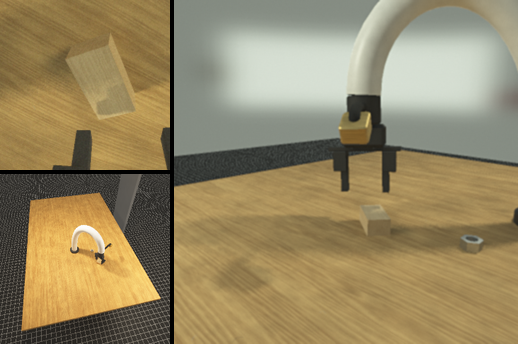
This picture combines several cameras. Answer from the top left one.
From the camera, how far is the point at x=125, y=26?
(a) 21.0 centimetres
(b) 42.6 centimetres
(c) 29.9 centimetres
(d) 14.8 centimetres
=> d
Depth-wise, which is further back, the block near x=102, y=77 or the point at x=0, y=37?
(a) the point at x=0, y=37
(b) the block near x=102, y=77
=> a
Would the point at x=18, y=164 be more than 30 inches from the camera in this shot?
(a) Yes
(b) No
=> b
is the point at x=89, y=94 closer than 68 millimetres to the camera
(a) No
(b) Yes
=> a
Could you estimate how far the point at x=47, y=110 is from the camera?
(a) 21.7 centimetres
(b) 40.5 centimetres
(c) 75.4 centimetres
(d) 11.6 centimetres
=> a
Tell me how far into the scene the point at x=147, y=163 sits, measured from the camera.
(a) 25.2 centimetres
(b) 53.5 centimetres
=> a
